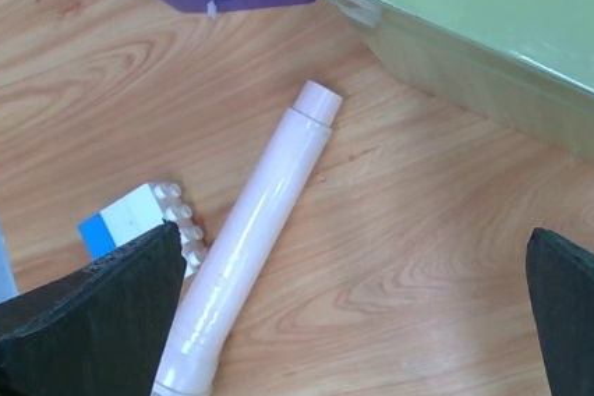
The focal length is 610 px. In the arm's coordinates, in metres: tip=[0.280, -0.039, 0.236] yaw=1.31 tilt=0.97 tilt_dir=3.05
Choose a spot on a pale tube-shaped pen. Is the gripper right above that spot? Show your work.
Pale tube-shaped pen: at (223, 280)
Spot straight below the gripper: (439, 217)
Offset right in the picture: about -0.127 m
Offset up in the picture: about -0.039 m
Picture right, in the arm's axes = (cos(yaw), sin(yaw)) = (cos(1.31), sin(1.31)) = (0.258, 0.966)
Picture up, in the arm's axes = (-sin(yaw), cos(yaw)) = (-0.966, 0.258)
Move = offset right * picture right + offset up * picture up = -0.127 * (0.258, 0.966) + (-0.039) * (-0.966, 0.258) = (0.005, -0.133) m
New position = tip + move = (0.280, -0.039) + (0.005, -0.133) = (0.285, -0.172) m
Distance to move = sqrt(0.005^2 + (-0.133)^2) = 0.133 m
Lined up (within 0.02 m)? 0.133 >= 0.02, so no
